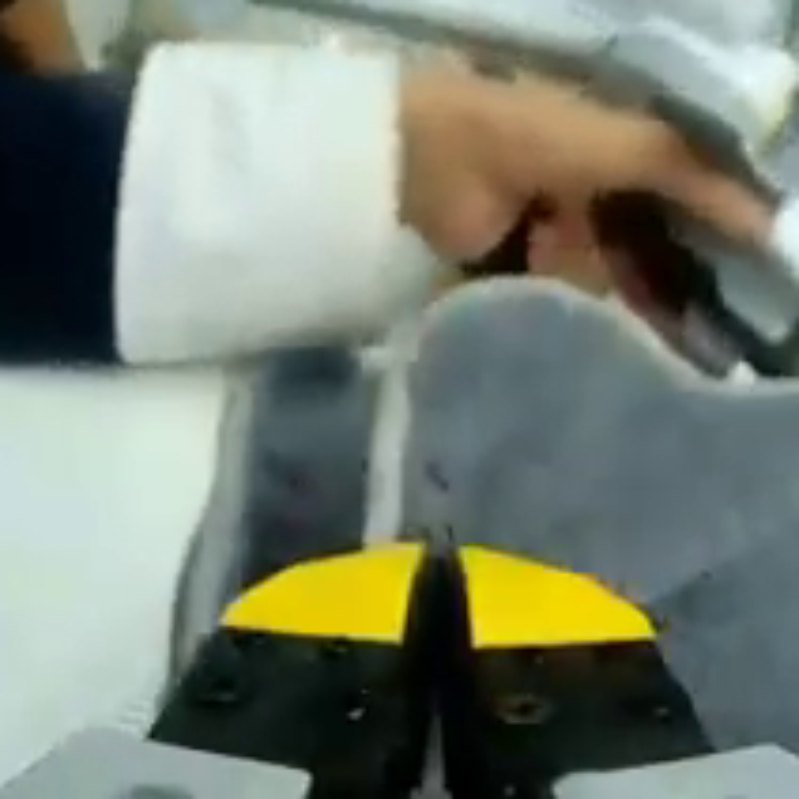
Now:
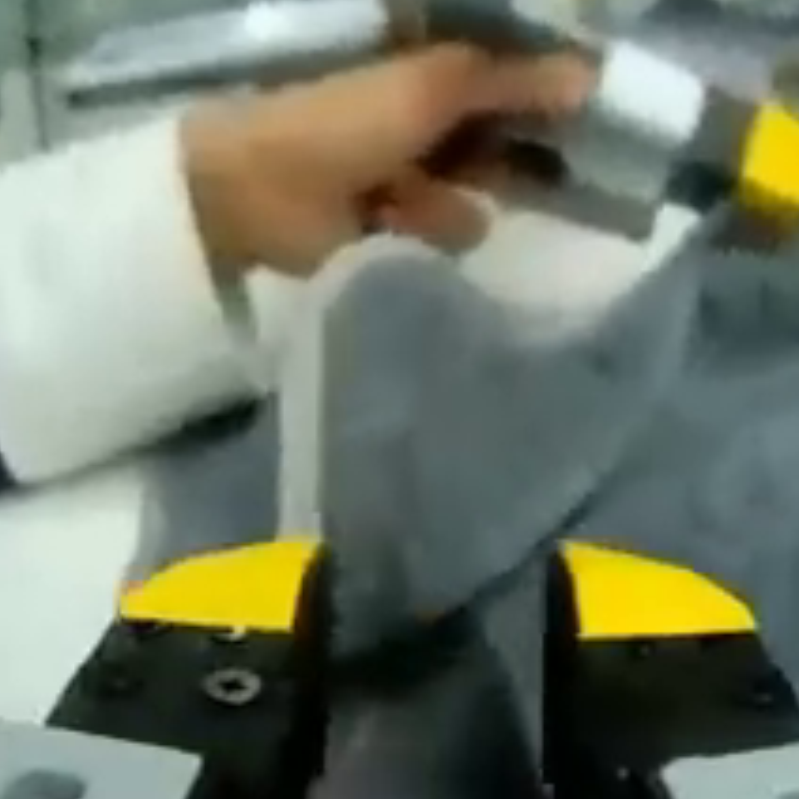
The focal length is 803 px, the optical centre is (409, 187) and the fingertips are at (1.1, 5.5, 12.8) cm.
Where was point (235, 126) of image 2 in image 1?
[452, 102]
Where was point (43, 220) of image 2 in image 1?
[235, 110]
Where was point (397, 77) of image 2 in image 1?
[604, 130]
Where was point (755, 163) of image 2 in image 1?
out of view
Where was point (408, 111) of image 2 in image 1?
[600, 160]
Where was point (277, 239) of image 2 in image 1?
[450, 214]
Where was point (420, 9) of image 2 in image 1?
[647, 94]
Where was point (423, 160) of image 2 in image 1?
[594, 201]
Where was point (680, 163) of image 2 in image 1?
out of view
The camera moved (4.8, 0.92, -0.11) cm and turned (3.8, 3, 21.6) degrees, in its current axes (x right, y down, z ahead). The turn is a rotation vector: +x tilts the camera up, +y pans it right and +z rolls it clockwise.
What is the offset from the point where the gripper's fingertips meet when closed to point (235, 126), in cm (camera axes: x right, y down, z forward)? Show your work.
Match in image 1: (452, 102)
Lens distortion: small
Without the rotation = (452, 102) rotated by (-3.8, -3, -21.6) degrees = (387, 152)
Parallax in x = 387 − 235 = 152 px
Pixels from centre = 387 − 409 = -22 px
Depth = (focal length × move right − pixels from centre × move ahead) ÷ parallax = (803 × 4.8 − (-22) × (-0.11)) ÷ 152 = (3854.4 − 2.42) ÷ 152 = 3851.98 ÷ 152 = 25.3 cm
Right of the camera = (x − centre x) × depth ÷ focal length = (235 − 409) × 25.3 ÷ 803 = -5.5 cm
Down from the camera = (y − centre y) × depth ÷ focal length = (126 − 187) × 25.3 ÷ 803 = -1.9 cm
From the fingertips = (right, down, depth) − fingertips = (-5.5, -1.9, 25.3) − (1.1, 5.5, 12.8) = (-6.6, -7.4, 12.5) cm
If I closed now, would that point be between the fingertips? no
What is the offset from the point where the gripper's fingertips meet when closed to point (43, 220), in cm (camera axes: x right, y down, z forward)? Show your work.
Match in image 1: (235, 110)
Lens distortion: too large to triangulate
Estimated depth ≈ 23.1 cm
Right of the camera ≈ -11.4 cm
Down from the camera ≈ 1.0 cm
From the fingertips = (right, down, depth) − fingertips = (-11.4, 1.0, 23.1) − (1.1, 5.5, 12.8) = (-12.5, -4.5, 10.3) cm
If I closed now, would that point be between the fingertips? no
